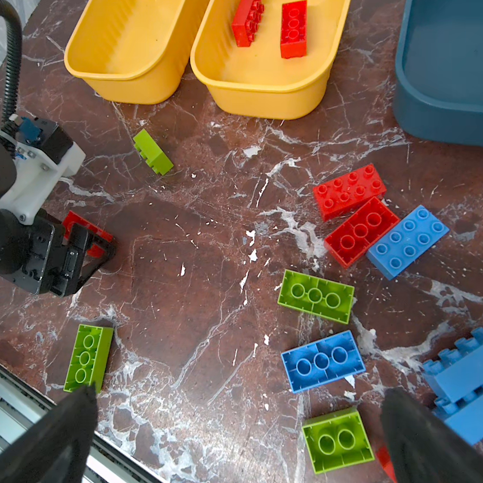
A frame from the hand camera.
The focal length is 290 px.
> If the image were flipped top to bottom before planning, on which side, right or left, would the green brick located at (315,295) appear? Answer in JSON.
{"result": "right"}
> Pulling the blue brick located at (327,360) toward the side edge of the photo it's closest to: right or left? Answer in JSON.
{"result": "right"}
